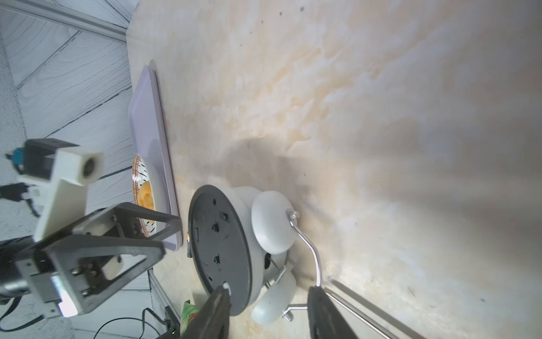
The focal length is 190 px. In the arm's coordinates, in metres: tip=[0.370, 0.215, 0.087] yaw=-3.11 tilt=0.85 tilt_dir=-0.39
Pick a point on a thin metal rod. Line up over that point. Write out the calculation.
Thin metal rod: pixel (379, 328)
Going straight down, the gripper lands at: (344, 239)
Gap right in the image ≈ 0.028 m
Gap up in the image ≈ -0.053 m
Image right, in the arm's axes = (cos(yaw), sin(yaw)) = (cos(-3.11), sin(-3.11)) = (-1.000, -0.032)
Image up, in the arm's axes = (-sin(yaw), cos(yaw)) = (0.032, -1.000)
Move = gap right × image right + gap up × image up = 0.028 × (-1.000, -0.032) + (-0.053) × (0.032, -1.000) = (-0.030, 0.052) m
New position = tip + move = (0.370, 0.215) + (-0.030, 0.052) = (0.340, 0.267) m
Distance to move = √((-0.030)² + 0.052²) = 0.060 m
Lined up before the move (within 0.02 m)? 0.060 ≥ 0.02, so no
